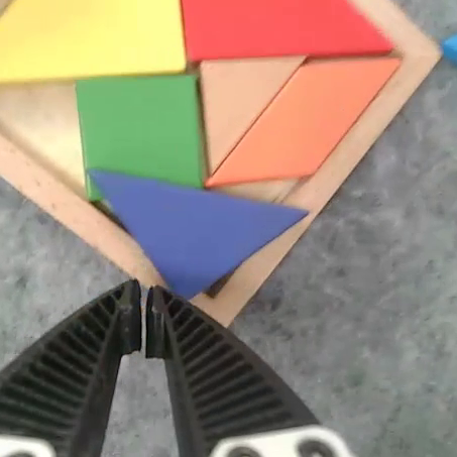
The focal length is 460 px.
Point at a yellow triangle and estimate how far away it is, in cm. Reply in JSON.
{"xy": [84, 34], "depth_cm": 13.4}
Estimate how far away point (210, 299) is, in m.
0.146
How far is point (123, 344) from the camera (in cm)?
11.2
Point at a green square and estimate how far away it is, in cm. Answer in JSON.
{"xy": [138, 130], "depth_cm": 13.9}
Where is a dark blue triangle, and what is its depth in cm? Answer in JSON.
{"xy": [196, 230], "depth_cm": 13.9}
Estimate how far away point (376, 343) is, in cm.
16.5
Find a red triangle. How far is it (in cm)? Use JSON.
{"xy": [270, 18], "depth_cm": 14.0}
